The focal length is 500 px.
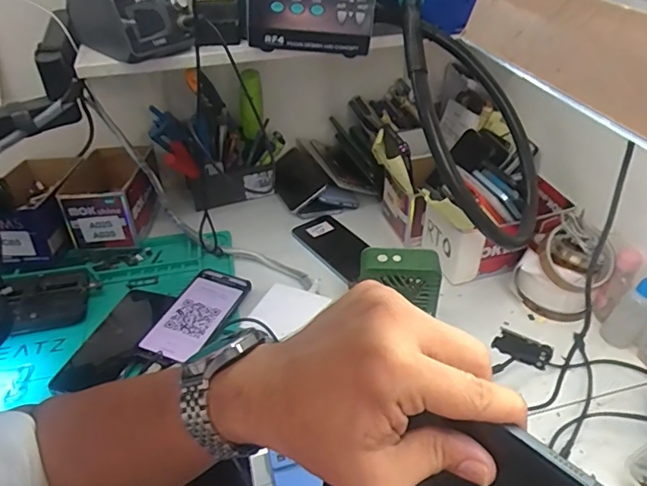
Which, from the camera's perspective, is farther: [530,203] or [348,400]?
[530,203]

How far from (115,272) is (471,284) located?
0.504 metres

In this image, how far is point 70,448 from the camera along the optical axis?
0.354m

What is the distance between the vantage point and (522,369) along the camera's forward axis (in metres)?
0.581

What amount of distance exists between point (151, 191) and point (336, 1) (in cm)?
43.7

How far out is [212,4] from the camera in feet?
2.087

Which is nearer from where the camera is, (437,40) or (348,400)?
(348,400)

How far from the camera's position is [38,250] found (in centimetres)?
71.9

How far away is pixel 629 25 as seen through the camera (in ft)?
0.656

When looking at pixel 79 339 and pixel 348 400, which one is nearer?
pixel 348 400

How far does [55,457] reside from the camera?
0.357m

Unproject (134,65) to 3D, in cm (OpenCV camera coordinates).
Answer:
(-22.5, -21.2, 60.2)

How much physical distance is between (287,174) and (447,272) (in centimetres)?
38.8

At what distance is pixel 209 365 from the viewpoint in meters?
0.283

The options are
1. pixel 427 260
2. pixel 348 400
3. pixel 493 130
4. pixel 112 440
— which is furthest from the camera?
pixel 493 130

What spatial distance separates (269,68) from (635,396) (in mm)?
659

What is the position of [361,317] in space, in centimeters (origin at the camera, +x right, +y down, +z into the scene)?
(1.8, 3.6, 24.2)

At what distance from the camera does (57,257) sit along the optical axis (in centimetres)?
73.1

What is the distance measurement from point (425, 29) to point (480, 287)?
0.347m

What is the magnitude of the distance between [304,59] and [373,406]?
2.230ft

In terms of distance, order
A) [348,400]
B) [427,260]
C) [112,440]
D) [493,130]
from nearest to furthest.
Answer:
[348,400]
[112,440]
[427,260]
[493,130]

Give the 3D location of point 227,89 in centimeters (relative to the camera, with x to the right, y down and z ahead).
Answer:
(-15.3, -24.5, 80.5)

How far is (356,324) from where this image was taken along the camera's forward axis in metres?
0.242
